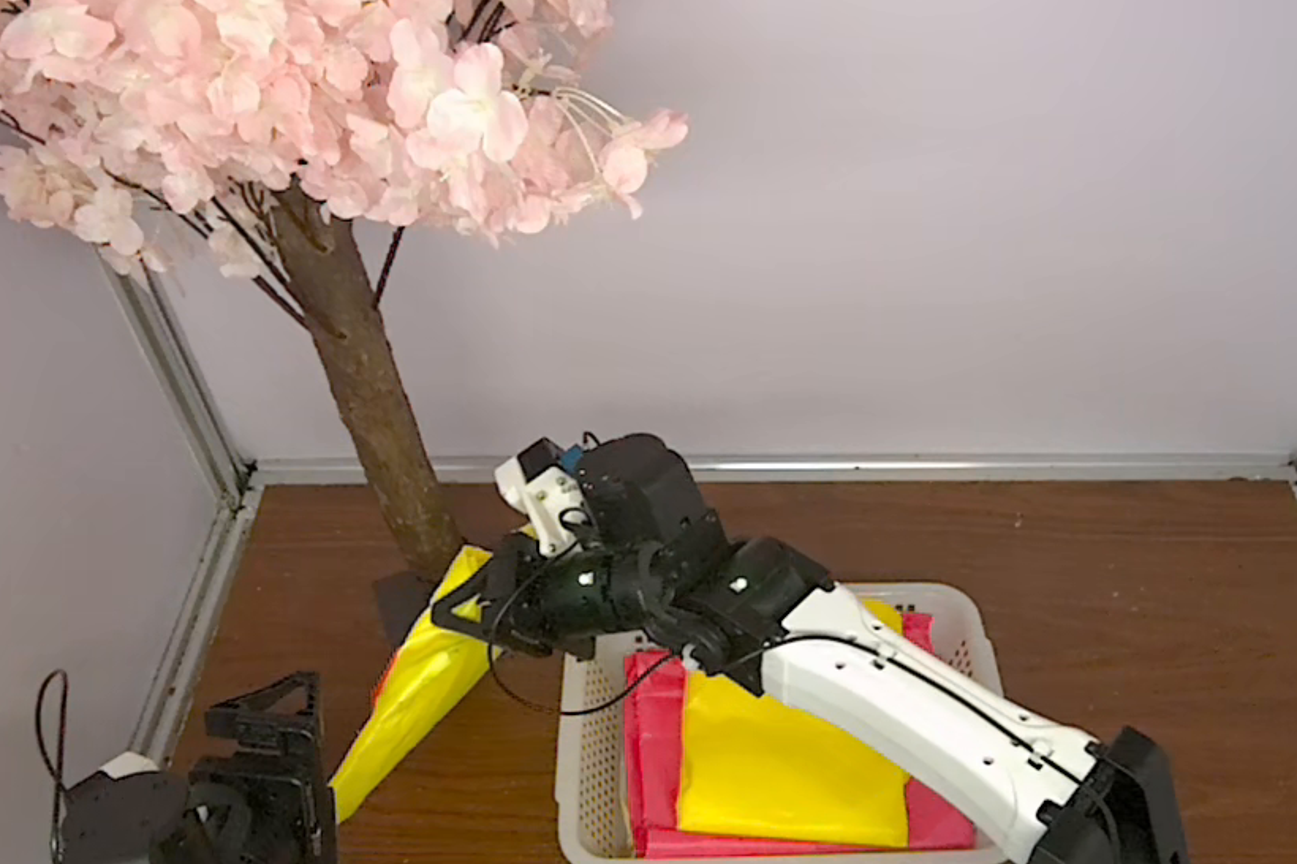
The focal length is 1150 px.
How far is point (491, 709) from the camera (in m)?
1.04
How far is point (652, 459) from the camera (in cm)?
66.4
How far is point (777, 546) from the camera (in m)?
0.68
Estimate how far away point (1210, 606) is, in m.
1.11
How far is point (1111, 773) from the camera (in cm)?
57.4
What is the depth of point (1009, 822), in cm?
56.9
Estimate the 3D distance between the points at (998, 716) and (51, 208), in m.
0.67
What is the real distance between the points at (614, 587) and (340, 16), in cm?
35.2
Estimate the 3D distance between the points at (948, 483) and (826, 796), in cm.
47.2
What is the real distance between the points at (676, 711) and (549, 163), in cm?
52.2
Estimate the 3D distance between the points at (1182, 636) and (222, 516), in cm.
101.4
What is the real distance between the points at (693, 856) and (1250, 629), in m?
0.61
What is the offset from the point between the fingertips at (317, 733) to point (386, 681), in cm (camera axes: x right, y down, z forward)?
3.1, -2.9, 5.1
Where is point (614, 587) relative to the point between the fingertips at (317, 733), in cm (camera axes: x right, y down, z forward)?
19.6, -9.5, -2.1
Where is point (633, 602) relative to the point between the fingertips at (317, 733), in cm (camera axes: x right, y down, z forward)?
20.9, -8.7, -3.7
